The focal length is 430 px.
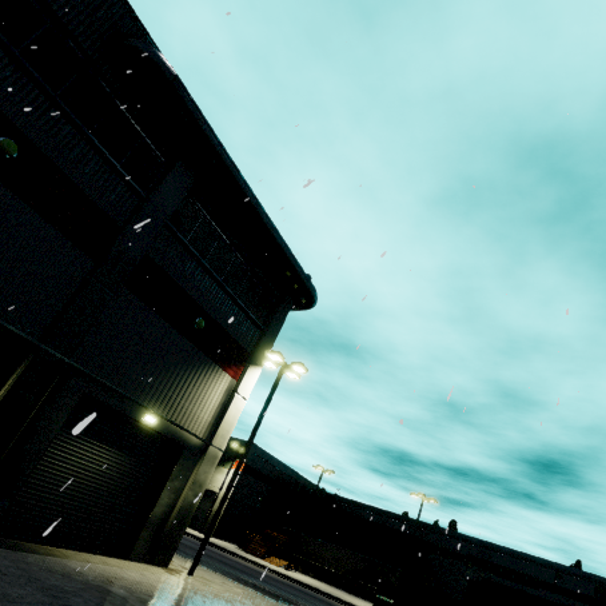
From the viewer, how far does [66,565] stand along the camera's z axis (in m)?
11.4

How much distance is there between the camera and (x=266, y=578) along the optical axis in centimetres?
2801

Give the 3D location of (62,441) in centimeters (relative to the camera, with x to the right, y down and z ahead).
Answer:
(-749, 445, 1379)

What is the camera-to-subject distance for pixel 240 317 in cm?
1979

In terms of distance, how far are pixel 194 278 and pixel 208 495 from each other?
130 feet

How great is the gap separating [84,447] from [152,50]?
1274 cm

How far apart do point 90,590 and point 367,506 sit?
5772 cm

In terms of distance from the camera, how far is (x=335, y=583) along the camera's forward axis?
45.5 metres

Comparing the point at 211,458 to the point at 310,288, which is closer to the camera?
the point at 211,458

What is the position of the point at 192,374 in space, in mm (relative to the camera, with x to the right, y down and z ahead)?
(-4390, 3024, 17571)

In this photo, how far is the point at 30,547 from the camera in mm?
11959

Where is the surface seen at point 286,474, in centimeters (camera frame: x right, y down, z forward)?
(-220, 2353, 5600)

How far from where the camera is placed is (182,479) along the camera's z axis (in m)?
17.2

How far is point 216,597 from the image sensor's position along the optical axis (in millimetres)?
14280

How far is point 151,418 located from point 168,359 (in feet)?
7.36

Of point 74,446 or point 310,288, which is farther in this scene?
point 310,288

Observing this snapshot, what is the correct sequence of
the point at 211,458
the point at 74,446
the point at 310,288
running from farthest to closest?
1. the point at 310,288
2. the point at 211,458
3. the point at 74,446

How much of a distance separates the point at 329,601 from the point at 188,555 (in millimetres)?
11151

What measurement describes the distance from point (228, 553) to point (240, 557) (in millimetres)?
1165

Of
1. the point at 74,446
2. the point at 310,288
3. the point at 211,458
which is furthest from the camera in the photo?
the point at 310,288

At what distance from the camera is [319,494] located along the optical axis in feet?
206

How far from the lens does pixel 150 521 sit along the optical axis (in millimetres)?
16010
